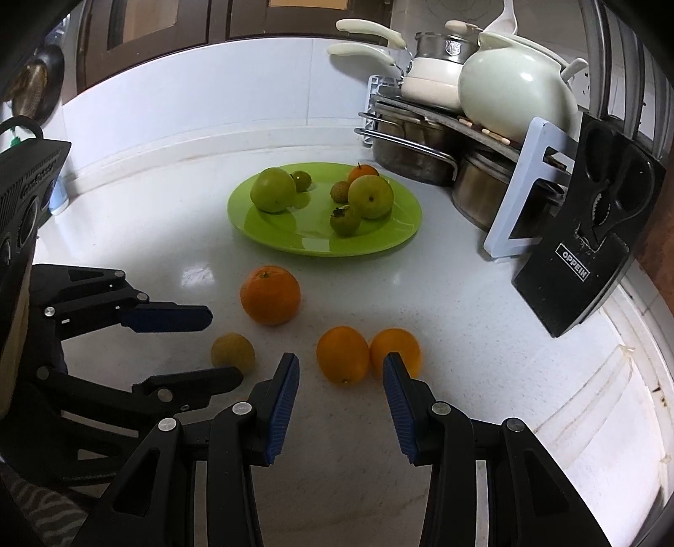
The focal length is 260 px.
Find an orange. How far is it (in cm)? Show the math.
Location: (270, 293)
Edges: (249, 274), (292, 317)
Span in the image = sqrt((292 - 249)^2 + (317 - 274)^2) = 61 px
Actual span ≈ 4.0 cm
Distance = focal length * actual span / span in the image = 260 * 4.0 / 61 = 17.0 cm
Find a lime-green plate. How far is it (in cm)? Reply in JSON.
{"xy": [300, 230], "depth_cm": 25.3}
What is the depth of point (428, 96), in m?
0.30
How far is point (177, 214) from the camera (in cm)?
27.4
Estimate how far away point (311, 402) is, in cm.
14.4
